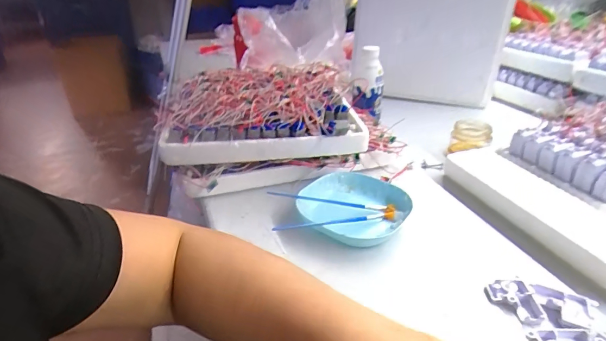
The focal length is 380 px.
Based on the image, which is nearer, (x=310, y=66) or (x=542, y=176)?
(x=542, y=176)

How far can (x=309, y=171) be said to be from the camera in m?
0.553

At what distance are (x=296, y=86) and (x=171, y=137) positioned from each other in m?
0.226

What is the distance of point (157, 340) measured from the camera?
982 millimetres

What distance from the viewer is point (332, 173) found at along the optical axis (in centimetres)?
54.3

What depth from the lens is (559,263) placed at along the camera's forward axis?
0.405 meters

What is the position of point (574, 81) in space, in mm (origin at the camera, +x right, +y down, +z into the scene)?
(526, -173, 736)

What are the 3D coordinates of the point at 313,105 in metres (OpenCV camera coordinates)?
(0.016, -0.101, 0.588)

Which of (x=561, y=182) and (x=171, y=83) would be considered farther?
(x=171, y=83)

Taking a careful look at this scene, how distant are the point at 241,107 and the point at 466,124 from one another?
0.383m

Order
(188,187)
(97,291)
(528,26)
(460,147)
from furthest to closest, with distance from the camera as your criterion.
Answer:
(528,26) > (460,147) > (188,187) > (97,291)

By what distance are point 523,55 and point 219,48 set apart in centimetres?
113.3

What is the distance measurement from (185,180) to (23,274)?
1.043 feet

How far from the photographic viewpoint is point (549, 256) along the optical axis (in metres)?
0.417

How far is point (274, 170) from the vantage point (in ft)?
1.819

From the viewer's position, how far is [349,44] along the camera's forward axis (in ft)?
4.001

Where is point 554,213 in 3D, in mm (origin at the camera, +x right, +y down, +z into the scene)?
(326, 55, 494)

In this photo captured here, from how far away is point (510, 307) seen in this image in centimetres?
35.5

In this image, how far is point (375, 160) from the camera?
1.958 ft

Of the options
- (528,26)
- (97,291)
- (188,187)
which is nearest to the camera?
(97,291)

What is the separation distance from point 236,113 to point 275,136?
0.069 meters

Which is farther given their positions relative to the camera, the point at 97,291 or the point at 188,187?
the point at 188,187

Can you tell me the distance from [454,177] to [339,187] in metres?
0.175
